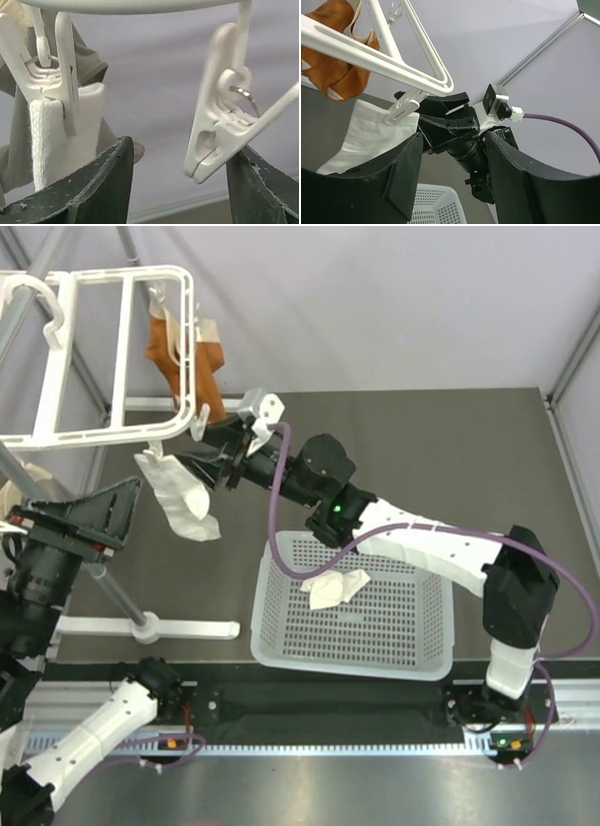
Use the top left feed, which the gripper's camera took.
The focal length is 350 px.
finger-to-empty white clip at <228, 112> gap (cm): 4.4
